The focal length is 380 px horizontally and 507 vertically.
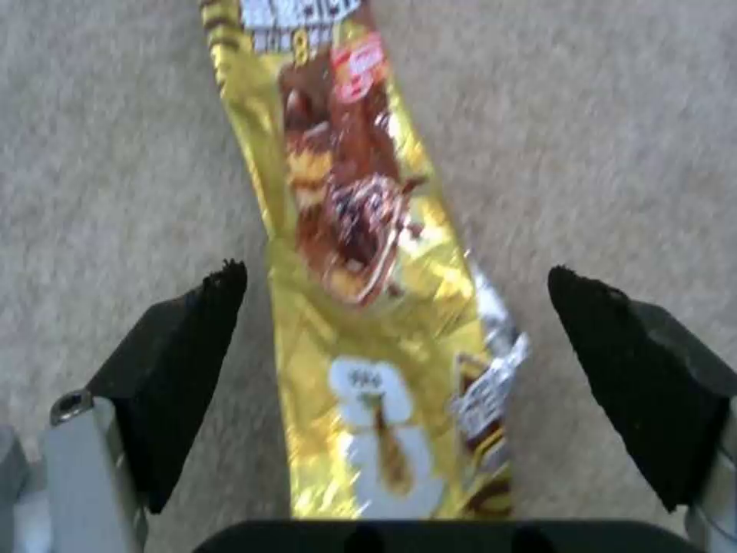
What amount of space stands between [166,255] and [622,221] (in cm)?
17.5

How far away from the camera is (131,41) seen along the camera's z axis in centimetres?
14.6

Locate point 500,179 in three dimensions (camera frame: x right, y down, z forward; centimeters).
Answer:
(5.2, -2.9, 14.6)

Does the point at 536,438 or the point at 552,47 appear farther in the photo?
the point at 552,47

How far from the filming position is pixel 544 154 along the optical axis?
0.15m

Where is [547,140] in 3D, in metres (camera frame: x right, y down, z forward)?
(0.074, -0.043, 0.154)

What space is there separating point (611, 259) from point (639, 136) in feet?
0.17

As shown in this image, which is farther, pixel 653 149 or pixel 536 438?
pixel 653 149

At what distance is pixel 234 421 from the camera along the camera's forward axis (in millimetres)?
126

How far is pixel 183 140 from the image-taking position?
0.14 m

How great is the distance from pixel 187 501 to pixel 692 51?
26.2 cm

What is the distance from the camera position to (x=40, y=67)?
140mm

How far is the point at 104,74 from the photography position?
14.3 centimetres

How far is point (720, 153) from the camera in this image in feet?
0.53

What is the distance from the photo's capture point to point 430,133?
148mm

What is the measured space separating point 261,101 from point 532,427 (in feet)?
0.43
